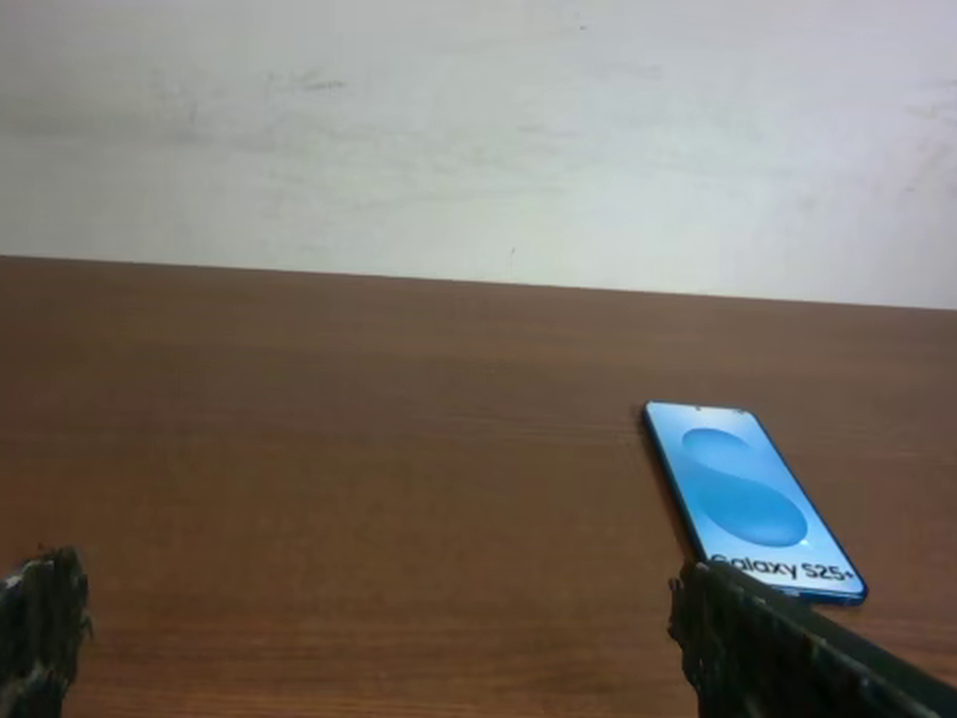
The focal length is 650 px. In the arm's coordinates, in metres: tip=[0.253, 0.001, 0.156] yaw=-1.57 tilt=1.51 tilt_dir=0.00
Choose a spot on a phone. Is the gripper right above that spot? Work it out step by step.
Phone: pixel (758, 529)
Spot straight below the gripper: below the image
Error right in the image ≈ 0.207 m
Error up in the image ≈ 0.192 m
Image right, in the arm's axes = (cos(yaw), sin(yaw)) = (cos(-1.57), sin(-1.57)) = (0.001, -1.000)
Image up, in the arm's axes = (-sin(yaw), cos(yaw)) = (1.000, 0.001)
Move = error right × image right + error up × image up = 0.207 × (0.001, -1.000) + 0.192 × (1.000, 0.001) = (0.192, -0.207) m
Target = tip + move = (0.253, 0.001) + (0.192, -0.207) = (0.445, -0.206) m
Distance to move = √(0.192² + (-0.207)²) = 0.282 m
Lined up (within 0.02 m)? 0.282 ≥ 0.02, so no
